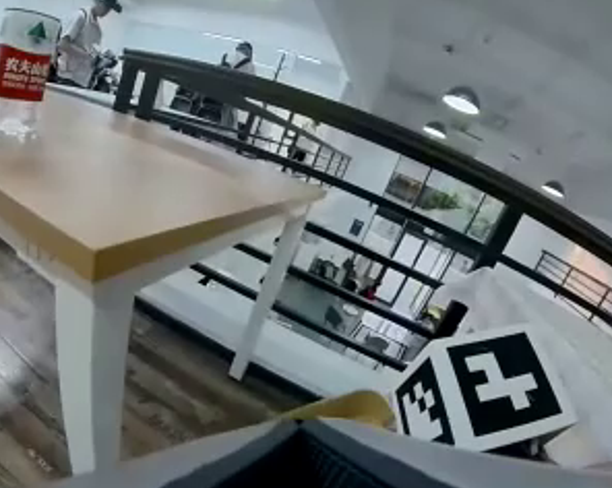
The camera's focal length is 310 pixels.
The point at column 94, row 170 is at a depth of 0.31 meters.
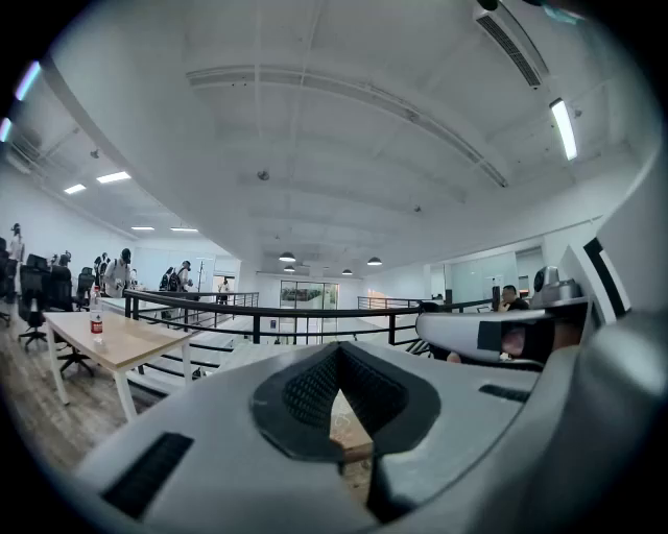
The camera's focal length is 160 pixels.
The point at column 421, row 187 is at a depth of 3.34 meters.
